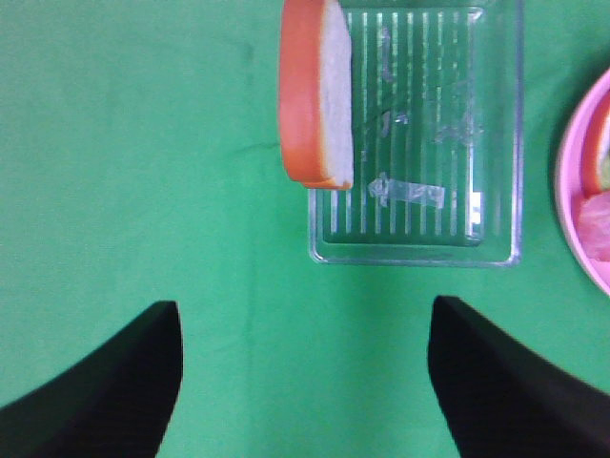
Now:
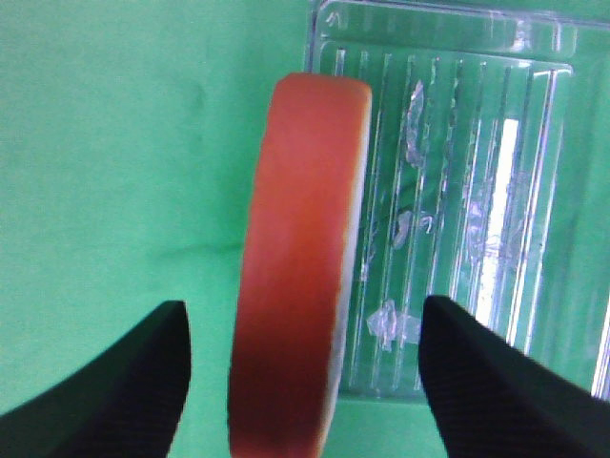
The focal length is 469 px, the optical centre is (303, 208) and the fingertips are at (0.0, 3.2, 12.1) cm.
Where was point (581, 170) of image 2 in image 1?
[500, 75]
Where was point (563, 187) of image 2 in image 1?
[490, 88]
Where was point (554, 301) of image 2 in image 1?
[496, 164]
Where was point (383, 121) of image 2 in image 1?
[367, 55]
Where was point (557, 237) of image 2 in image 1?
[491, 121]
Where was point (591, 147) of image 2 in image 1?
[504, 60]
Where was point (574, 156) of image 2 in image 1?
[494, 67]
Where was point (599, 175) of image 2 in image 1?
[513, 77]
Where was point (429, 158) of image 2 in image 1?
[398, 77]
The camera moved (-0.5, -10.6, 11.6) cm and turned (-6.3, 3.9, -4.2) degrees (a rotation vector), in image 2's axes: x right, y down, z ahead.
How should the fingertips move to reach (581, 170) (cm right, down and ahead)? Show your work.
Match in image 1: (500, 75)
Lens distortion: small
Corrected for the turn = (500, 75) rotated by (6.3, -3.9, 4.2) degrees = (481, 36)
Shift in y = 36 − 170 = -134 px
Pixels from centre = 36 − 208 = -172 px
Depth = (focal length × move down − pixels from centre × move ahead) / shift = (469 × (-10.6) − (-172) × 11.6) / (-134) = (-4971.4 − (-1995.2)) / (-134) = -2976.2 / (-134) = 22.2 cm
Right of the camera ≈ 13.0 cm
Down from the camera ≈ -1.8 cm
From the fingertips = (right, down, depth) − fingertips = (13.0, -1.8, 22.2) − (0.0, 3.2, 12.1) = (13.0, -5.0, 10.1) cm
If I closed now, would that point be between the fingertips? no
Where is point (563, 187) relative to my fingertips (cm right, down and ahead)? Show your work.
Match in image 1: (490, 88)
Lens distortion: small
Corrected for the turn = (490, 88) rotated by (6.3, -3.9, 4.2) degrees = (470, 48)
Shift in y = 48 − 187 = -139 px
Pixels from centre = 48 − 208 = -160 px
Depth = (focal length × move down − pixels from centre × move ahead) / shift = (469 × (-10.6) − (-160) × 11.6) / (-139) = (-4971.4 − (-1856)) / (-139) = -3115.4 / (-139) = 22.4 cm
Right of the camera = (x − centre x) × depth / focal length = (563 − 303) × 22.4 / 469 = 12.4 cm
Down from the camera = (y − centre y) × depth / focal length = (187 − 208) × 22.4 / 469 = -1.0 cm
From the fingertips = (right, down, depth) − fingertips = (12.4, -1.0, 22.4) − (0.0, 3.2, 12.1) = (12.4, -4.2, 10.3) cm
If I closed now, would that point be between the fingertips? no
